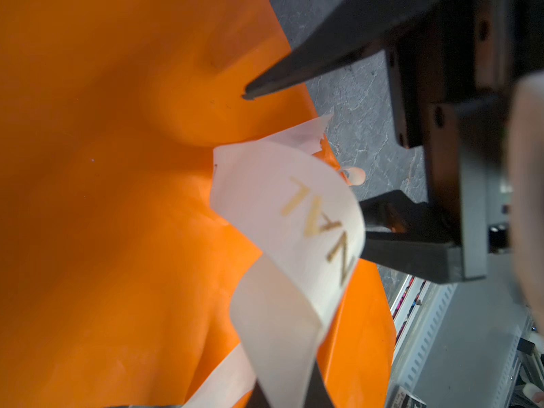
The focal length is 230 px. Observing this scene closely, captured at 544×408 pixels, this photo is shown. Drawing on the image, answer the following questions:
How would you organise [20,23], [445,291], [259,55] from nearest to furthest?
1. [20,23]
2. [259,55]
3. [445,291]

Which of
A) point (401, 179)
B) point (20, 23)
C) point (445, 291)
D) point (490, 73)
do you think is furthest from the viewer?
point (445, 291)

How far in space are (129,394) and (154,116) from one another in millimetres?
142

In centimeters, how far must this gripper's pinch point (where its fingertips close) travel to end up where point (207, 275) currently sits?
7.3

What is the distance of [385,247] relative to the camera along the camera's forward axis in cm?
10.2

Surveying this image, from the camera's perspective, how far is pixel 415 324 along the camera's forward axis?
12.74 inches

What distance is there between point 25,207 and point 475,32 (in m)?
0.185

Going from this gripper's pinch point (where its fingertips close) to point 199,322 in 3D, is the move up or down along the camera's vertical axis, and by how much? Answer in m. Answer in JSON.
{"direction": "down", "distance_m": 0.020}

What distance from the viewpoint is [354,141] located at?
241 millimetres

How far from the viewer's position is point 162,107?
0.128 m

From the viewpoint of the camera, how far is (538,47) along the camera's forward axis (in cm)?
6.3

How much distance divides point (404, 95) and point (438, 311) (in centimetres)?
37.4

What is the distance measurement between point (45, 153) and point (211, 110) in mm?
80

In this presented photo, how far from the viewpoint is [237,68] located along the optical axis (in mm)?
148

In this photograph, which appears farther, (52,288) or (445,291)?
(445,291)

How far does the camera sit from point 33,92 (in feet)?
0.330

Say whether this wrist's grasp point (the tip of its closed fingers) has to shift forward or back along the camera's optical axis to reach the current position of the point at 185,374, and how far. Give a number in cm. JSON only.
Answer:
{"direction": "forward", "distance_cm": 4.9}

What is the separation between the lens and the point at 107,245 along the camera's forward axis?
123mm

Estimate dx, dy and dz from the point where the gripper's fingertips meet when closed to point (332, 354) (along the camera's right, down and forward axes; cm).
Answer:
(4.0, 5.4, 7.2)

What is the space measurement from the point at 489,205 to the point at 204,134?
0.464 feet

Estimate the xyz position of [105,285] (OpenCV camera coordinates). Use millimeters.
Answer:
(-86, 40, 124)

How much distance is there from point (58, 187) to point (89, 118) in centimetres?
3.3

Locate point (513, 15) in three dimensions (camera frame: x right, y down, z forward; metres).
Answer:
(0.071, -0.052, 0.063)

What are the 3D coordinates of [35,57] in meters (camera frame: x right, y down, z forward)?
(-0.097, -0.056, 0.099)

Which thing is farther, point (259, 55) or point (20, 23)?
point (259, 55)

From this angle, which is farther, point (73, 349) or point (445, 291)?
point (445, 291)

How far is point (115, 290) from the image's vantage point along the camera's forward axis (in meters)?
0.126
